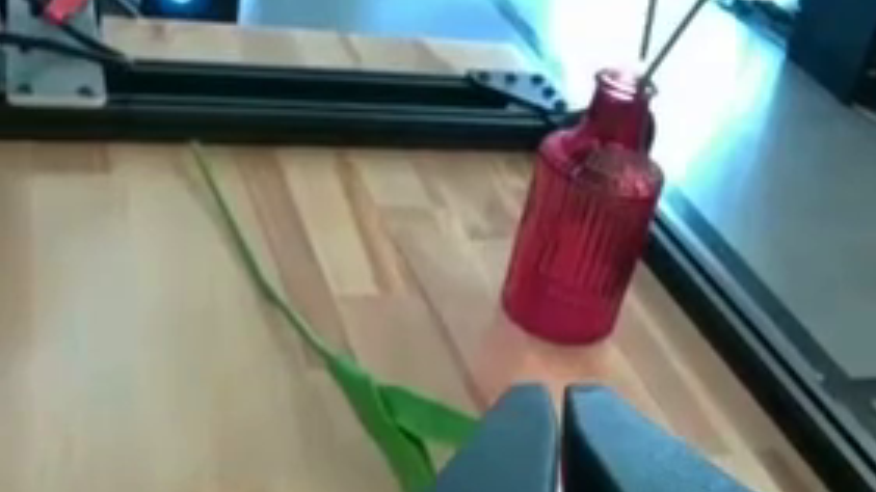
<question>Is the 9cm opening of the gripper too small for the red vase?
A) Yes
B) No</question>
<answer>B</answer>
<question>left or right: which way must the red vase shift to be centred horizontally in the frame?
A) left
B) right</question>
<answer>A</answer>
